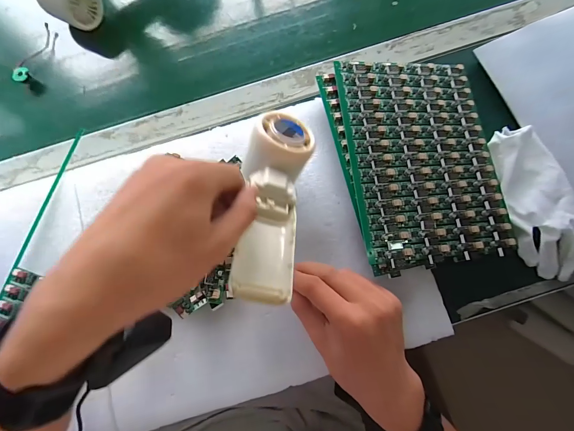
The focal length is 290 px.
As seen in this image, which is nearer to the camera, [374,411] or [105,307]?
[105,307]

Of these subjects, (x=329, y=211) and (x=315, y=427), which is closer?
(x=329, y=211)

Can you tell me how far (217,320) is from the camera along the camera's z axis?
11.21 inches

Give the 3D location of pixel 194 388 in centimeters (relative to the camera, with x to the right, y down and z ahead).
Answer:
(-9.0, 16.8, 28.6)

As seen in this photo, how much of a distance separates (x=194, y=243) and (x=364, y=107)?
23.0 centimetres

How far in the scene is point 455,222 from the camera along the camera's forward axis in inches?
11.35

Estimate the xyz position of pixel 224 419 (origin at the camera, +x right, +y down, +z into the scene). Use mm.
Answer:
(-83, 274, 395)

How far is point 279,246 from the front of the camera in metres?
0.221

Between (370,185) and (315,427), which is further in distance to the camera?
(315,427)

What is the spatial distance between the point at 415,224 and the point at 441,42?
0.250 metres

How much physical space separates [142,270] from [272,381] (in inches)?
7.73

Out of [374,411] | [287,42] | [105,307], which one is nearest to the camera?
[105,307]

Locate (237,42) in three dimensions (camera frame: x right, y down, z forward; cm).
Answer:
(-6.6, -23.2, 39.5)

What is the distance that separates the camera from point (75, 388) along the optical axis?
16.5 cm

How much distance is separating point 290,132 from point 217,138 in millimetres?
114

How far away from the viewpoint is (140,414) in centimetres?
28.2

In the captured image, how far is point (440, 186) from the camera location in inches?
11.91

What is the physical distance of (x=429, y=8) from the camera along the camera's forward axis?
38.7cm

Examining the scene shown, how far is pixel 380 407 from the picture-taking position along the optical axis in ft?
0.828

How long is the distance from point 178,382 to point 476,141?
1.295 ft

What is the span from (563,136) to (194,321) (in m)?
0.613

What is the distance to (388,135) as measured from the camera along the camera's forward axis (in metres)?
0.308

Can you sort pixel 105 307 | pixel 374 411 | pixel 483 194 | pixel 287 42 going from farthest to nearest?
1. pixel 287 42
2. pixel 483 194
3. pixel 374 411
4. pixel 105 307
